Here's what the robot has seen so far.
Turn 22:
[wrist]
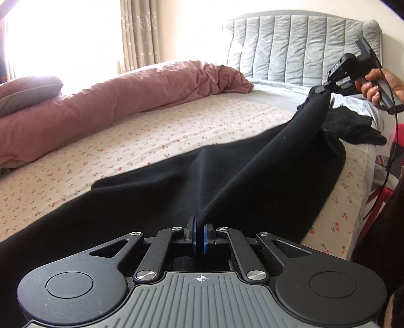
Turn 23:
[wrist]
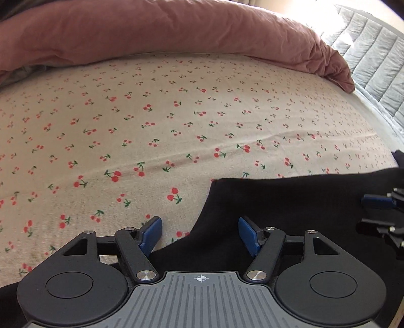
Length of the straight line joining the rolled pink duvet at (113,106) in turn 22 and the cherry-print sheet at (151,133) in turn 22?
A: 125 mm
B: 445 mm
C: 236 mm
C
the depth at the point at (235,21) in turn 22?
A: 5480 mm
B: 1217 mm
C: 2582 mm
B
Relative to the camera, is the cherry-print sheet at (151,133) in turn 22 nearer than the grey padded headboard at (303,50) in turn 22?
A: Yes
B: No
A
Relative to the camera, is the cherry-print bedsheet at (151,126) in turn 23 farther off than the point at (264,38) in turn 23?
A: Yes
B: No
B
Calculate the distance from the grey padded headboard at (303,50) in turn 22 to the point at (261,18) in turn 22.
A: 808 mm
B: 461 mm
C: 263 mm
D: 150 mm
B
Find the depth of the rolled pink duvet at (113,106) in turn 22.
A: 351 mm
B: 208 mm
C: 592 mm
C
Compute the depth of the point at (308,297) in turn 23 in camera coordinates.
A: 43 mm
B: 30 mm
A
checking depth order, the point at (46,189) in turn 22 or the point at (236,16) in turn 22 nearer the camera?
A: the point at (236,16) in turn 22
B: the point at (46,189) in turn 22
B
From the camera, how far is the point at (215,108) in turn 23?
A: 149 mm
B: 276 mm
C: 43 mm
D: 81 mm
B
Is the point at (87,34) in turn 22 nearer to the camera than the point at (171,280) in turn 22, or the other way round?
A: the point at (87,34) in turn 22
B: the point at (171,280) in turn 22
B
